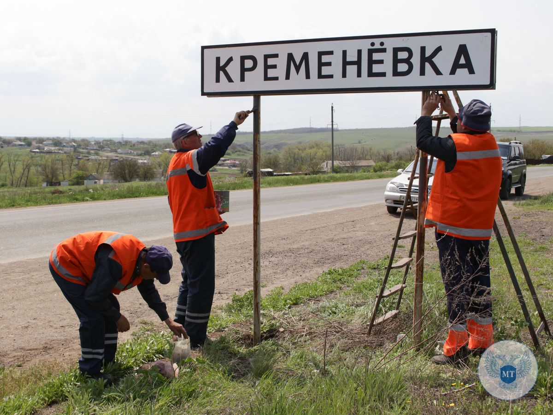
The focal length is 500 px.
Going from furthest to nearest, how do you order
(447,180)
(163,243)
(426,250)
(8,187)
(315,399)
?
1. (8,187)
2. (163,243)
3. (426,250)
4. (447,180)
5. (315,399)

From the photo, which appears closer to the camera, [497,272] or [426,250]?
[497,272]

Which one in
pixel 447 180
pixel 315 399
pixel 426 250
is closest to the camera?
pixel 315 399

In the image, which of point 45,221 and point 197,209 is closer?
point 197,209

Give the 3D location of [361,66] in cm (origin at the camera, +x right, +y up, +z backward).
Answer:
(70, 115, -407)

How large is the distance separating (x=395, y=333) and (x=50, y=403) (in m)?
2.84

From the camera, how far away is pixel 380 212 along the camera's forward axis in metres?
14.4

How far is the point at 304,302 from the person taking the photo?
221 inches

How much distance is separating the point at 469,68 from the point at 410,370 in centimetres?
229

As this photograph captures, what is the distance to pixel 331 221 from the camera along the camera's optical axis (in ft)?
41.7

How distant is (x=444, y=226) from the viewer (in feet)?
12.7

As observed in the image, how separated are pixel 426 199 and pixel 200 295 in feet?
7.03

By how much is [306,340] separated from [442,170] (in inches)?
73.5

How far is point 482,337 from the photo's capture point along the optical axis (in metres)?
3.88

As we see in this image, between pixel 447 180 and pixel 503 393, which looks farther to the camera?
pixel 447 180

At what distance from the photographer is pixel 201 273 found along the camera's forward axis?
4.37 meters

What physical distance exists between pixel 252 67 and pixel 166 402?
107 inches

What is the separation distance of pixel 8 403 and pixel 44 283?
3952 mm

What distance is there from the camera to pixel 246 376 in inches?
145

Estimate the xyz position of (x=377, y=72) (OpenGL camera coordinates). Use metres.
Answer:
(0.82, 1.09, -4.04)

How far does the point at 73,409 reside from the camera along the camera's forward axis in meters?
3.07

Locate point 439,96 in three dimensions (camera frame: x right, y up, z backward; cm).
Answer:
(131, 89, -400)

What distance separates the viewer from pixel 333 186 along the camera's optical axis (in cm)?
2606
